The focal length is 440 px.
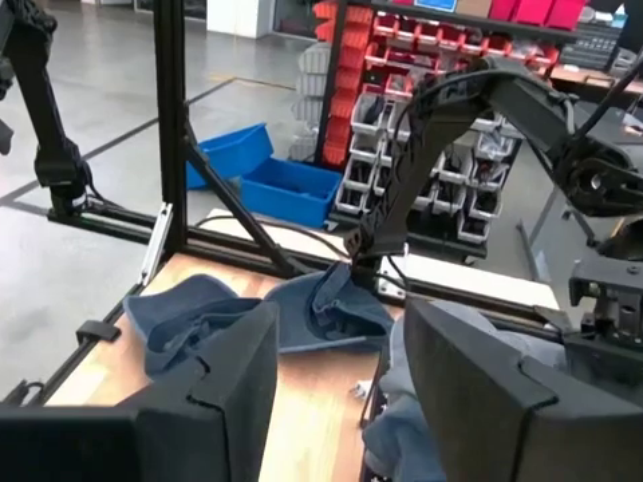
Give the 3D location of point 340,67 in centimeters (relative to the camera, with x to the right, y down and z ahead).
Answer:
(11.3, -104.2, 260.5)

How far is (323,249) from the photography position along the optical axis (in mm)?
919

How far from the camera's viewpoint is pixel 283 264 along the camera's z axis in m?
0.806

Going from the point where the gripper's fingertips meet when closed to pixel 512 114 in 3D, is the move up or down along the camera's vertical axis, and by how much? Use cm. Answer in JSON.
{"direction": "up", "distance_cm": 14.4}

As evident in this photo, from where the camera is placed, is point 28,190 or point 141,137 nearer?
point 28,190

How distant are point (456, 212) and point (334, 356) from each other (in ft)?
6.552

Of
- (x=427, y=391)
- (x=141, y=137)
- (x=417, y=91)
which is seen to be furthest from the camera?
(x=141, y=137)

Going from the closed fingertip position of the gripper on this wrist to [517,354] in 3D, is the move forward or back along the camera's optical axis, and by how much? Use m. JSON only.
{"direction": "back", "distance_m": 0.034}

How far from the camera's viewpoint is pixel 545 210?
9.070ft

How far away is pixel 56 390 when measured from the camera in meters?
0.551

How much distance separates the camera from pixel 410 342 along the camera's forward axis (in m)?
0.102

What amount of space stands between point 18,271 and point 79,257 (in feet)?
0.882

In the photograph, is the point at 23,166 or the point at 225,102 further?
the point at 225,102

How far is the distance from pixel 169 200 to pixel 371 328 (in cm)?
42.4

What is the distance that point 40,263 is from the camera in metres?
2.005

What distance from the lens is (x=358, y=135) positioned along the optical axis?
2.378 meters

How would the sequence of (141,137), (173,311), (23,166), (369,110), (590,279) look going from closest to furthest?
(590,279) → (173,311) → (369,110) → (23,166) → (141,137)

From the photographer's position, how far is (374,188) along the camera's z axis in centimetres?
241.8

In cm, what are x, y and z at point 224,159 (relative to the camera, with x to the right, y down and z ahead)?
(-57.7, -47.9, 252.9)

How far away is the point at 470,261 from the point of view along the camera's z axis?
253.3 cm

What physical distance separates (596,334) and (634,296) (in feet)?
0.132

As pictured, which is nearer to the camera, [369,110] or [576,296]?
[576,296]

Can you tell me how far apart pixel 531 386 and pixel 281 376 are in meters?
0.602

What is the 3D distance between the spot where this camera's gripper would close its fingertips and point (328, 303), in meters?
0.629

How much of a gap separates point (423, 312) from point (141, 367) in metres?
0.606

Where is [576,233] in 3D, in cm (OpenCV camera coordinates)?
(178.6, -5.1, 311.0)

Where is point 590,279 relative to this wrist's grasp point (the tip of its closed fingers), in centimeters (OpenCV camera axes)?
(14.8, 0.2, 14.2)
